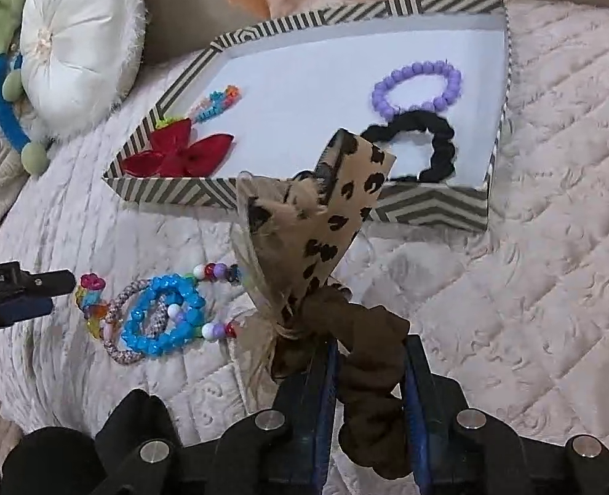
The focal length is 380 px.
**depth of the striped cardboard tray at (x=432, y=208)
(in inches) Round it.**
7 in

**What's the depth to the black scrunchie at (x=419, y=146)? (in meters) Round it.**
0.22 m

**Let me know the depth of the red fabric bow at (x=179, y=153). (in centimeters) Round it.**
31 cm

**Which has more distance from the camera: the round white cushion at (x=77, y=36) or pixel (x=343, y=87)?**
the round white cushion at (x=77, y=36)

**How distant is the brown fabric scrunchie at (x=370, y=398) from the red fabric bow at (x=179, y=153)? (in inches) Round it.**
11 in

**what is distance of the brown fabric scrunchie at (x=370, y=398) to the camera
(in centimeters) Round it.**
10 cm

